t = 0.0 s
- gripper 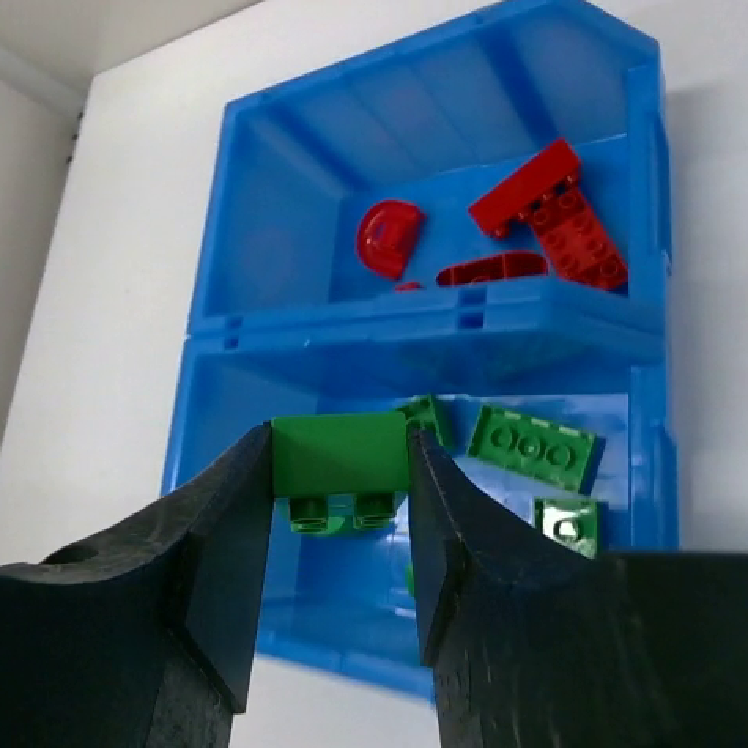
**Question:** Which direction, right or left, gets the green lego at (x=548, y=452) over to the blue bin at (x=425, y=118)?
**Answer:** left

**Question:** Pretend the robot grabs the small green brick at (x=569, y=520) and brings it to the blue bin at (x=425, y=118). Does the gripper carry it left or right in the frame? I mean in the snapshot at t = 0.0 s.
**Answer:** left

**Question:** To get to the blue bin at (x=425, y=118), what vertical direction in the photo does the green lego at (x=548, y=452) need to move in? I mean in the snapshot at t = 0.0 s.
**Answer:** up

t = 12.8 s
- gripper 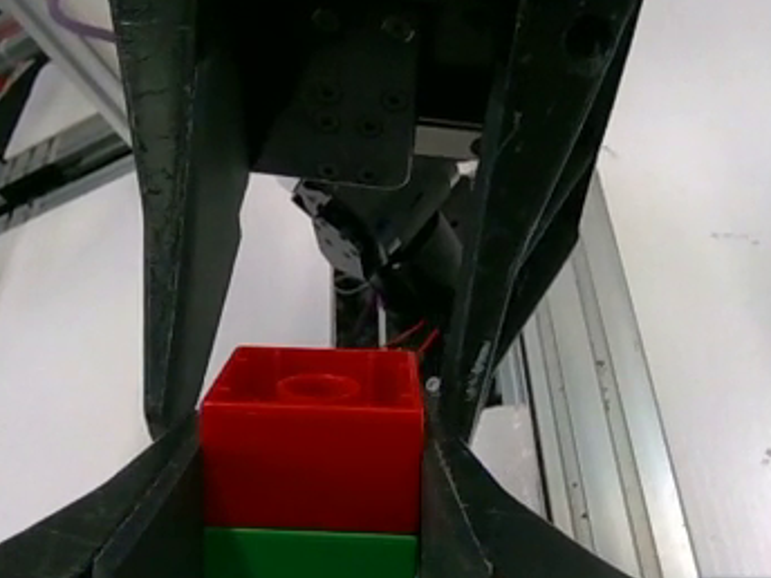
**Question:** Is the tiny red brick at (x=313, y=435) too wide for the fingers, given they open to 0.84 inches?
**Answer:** yes

